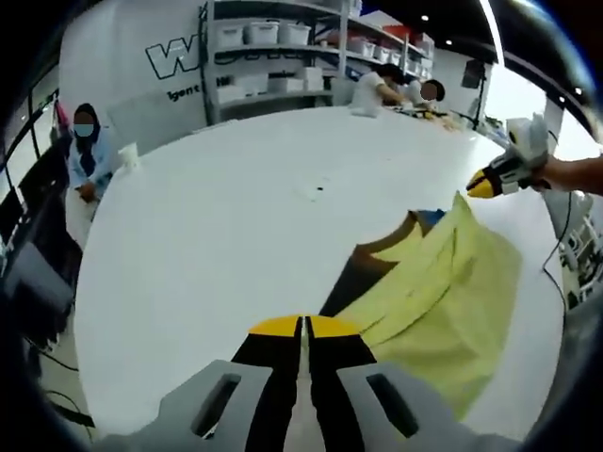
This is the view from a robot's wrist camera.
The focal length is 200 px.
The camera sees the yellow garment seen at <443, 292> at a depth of 17.1 cm.
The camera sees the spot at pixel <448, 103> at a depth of 312.8 cm.
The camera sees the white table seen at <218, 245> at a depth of 23.9 cm.
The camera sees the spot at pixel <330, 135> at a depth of 54.3 cm.
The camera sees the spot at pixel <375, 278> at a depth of 20.3 cm.
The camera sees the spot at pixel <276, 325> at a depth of 9.1 cm.
